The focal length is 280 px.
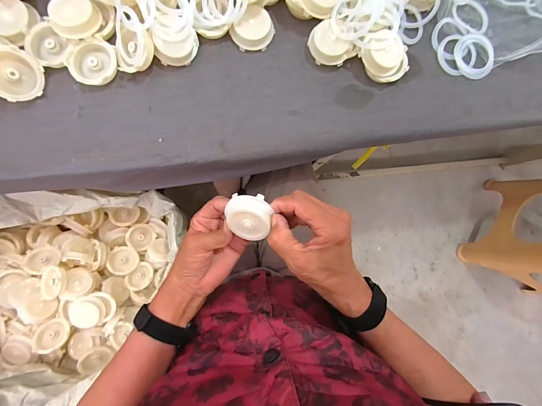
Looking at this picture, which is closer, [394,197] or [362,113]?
[362,113]

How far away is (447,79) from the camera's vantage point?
0.407m

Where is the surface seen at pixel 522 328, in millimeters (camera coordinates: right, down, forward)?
(1004, 500, 1127)

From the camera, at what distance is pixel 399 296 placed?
42.97 inches

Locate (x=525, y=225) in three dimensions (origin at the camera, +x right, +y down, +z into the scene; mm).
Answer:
(1065, 94, 1183)

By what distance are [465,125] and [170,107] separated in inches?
16.06

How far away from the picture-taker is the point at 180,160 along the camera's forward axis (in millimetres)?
362

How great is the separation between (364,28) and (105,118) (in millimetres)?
347

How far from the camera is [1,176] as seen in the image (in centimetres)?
35.2

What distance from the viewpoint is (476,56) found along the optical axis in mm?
405

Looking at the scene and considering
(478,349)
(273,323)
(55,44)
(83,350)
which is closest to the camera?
(273,323)

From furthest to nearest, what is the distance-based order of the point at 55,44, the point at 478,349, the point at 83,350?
the point at 478,349
the point at 83,350
the point at 55,44

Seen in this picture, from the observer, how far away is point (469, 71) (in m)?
0.405

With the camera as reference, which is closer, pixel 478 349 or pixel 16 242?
pixel 16 242

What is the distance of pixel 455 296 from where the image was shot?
110.3cm

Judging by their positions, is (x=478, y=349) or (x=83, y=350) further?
(x=478, y=349)

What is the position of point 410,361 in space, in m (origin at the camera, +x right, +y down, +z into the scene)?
(0.151, 0.172, 0.305)

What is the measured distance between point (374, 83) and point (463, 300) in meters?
1.082

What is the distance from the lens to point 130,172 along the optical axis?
0.366m

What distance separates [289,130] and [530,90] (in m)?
0.362

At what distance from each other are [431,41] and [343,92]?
0.499ft

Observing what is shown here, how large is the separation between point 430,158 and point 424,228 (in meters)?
0.276

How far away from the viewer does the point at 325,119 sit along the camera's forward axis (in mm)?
385
